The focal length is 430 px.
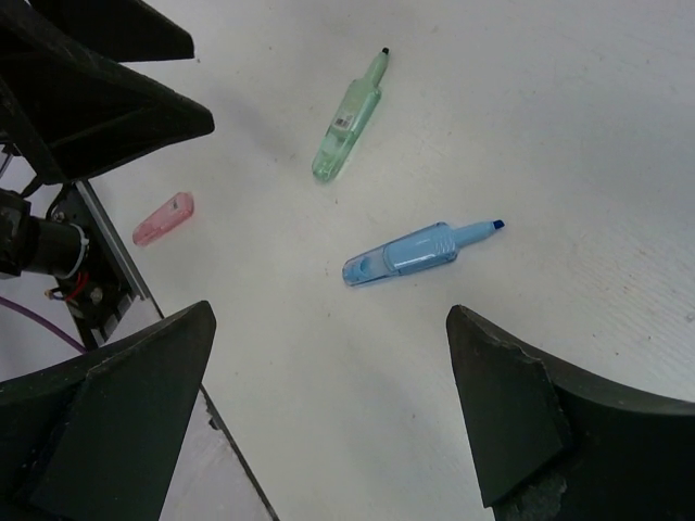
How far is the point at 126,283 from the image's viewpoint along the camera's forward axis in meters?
0.455

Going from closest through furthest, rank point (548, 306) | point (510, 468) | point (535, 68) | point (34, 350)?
point (510, 468) < point (548, 306) < point (535, 68) < point (34, 350)

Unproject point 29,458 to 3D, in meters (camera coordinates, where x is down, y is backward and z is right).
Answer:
(0.029, -0.064, -0.048)

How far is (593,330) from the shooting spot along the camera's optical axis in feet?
0.775

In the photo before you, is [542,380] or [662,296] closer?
[542,380]

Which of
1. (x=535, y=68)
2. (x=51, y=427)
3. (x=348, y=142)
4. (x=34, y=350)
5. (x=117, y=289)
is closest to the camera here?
(x=51, y=427)

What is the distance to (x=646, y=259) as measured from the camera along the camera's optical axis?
230mm

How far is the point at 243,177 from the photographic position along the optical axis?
0.397 m

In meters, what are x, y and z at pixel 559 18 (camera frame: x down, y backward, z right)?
(-0.163, -0.276, 0.139)

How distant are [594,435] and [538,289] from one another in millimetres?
207

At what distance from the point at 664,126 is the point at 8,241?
538 mm

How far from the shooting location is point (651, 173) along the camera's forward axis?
0.773 feet

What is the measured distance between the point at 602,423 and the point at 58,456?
0.283 feet

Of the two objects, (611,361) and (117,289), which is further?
(117,289)

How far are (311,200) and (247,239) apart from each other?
0.073 meters

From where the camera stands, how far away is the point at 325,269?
0.333 m

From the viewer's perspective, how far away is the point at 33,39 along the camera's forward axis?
15.7 cm

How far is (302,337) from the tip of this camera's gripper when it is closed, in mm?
190

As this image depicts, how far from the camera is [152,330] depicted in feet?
0.371

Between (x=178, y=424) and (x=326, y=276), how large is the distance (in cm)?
21.8

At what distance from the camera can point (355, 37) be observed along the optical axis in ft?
1.180

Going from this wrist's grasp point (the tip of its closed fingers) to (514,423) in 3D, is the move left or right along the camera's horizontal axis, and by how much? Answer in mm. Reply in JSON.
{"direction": "right", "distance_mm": 43}

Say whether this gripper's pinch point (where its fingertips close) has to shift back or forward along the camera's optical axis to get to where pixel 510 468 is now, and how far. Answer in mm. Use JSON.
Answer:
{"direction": "back", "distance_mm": 55}

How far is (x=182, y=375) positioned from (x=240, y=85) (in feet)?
1.223

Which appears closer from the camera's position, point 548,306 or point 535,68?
point 548,306

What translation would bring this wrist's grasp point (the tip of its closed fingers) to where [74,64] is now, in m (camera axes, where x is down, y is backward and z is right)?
(-0.099, -0.022, -0.105)

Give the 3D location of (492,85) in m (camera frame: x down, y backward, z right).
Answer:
(-0.125, -0.291, 0.100)
